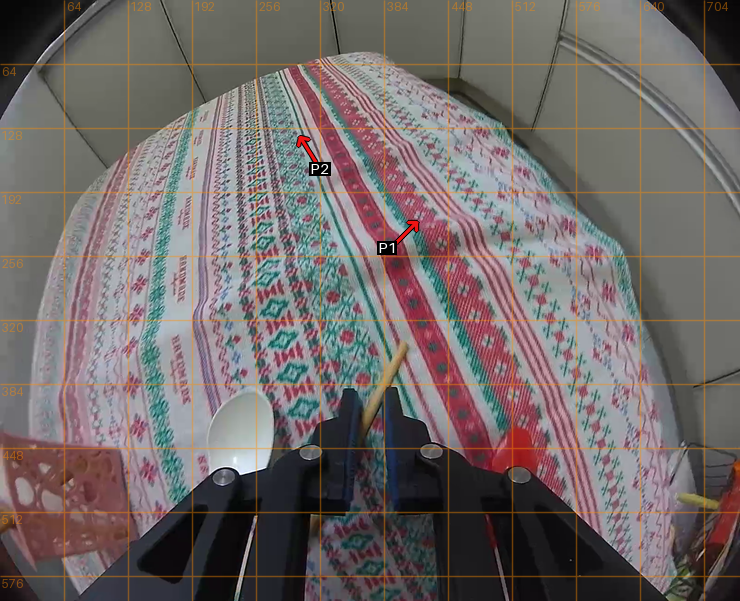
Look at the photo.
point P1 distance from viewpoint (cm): 15.7
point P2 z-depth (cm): 20.8
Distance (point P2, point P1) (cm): 14.7
